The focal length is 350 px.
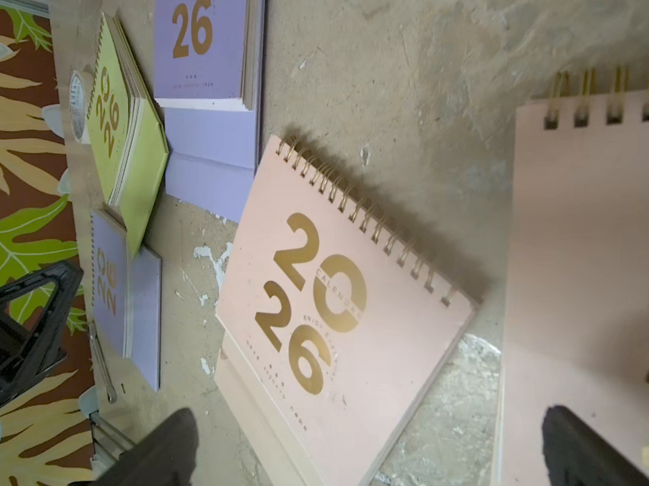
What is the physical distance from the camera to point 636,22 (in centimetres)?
9.4

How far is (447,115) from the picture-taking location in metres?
0.142

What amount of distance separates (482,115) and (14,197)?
813 mm

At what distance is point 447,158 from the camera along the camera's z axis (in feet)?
0.474

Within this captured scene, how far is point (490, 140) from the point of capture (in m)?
0.130

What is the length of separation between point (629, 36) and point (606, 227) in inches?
2.23

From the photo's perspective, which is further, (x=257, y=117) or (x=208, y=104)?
(x=208, y=104)

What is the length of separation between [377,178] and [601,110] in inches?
3.80

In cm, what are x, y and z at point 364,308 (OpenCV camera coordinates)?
(2.1, 3.0, 17.3)

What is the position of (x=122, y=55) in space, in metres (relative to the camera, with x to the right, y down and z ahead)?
(-0.207, -0.183, 0.386)

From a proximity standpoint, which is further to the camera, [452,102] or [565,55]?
[452,102]

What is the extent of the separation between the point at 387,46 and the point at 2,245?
0.766 m

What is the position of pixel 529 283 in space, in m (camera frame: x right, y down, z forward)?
(0.072, 0.013, 0.115)

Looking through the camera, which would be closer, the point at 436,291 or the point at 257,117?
the point at 436,291

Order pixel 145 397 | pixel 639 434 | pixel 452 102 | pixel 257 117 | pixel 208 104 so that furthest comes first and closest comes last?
pixel 145 397 → pixel 208 104 → pixel 257 117 → pixel 452 102 → pixel 639 434

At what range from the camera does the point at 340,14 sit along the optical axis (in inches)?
7.10

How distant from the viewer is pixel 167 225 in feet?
1.236

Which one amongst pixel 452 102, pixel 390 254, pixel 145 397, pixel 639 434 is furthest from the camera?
pixel 145 397

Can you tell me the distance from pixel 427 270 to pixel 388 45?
0.100m

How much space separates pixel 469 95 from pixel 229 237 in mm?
211

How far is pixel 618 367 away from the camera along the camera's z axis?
98 mm

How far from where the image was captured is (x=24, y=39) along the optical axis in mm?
713

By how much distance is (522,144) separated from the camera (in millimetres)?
111
